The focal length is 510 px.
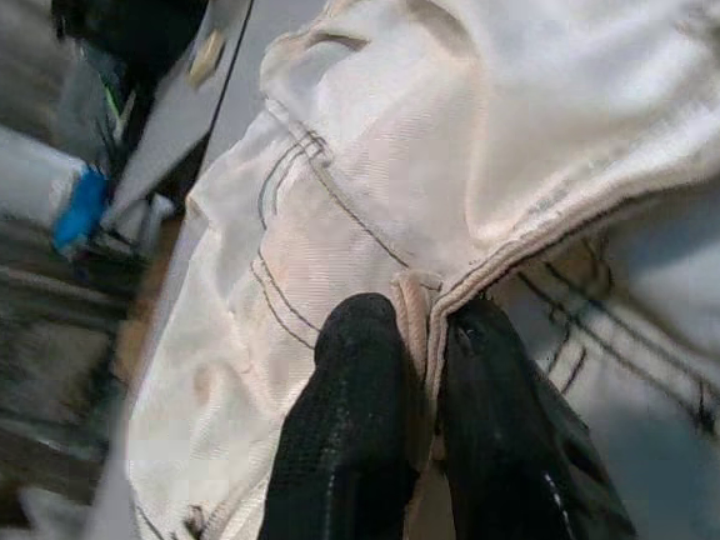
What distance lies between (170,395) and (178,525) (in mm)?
45

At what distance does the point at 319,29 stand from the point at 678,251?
18.3cm

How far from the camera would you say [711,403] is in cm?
9.4

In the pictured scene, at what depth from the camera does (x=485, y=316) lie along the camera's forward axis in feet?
0.26

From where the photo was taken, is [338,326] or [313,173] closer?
[338,326]

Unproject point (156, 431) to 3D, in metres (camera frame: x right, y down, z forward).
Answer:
(-0.070, 0.056, 0.175)

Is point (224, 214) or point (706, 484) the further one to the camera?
point (224, 214)

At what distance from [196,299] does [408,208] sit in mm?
101

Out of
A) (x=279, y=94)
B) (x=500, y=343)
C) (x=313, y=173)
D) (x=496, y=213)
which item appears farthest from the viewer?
(x=279, y=94)

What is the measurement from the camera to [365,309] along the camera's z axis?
0.265ft

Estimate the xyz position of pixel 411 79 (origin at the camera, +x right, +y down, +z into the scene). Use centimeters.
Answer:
(1.5, -5.6, 15.0)

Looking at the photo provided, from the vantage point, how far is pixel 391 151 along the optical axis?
0.14 metres

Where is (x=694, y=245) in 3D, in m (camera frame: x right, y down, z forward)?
(0.064, -0.005, 0.095)

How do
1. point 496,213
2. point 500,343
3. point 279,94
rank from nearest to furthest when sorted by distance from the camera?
point 500,343 < point 496,213 < point 279,94

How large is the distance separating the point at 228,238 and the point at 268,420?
7.9 cm

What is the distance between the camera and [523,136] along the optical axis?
0.10 meters

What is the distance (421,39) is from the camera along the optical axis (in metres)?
0.16

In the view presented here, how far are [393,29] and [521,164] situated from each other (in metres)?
0.10

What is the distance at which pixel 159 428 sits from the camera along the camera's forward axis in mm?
175

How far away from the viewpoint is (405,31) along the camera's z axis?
173 millimetres

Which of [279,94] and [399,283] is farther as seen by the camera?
[279,94]

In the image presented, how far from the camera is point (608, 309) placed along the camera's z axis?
10.8cm
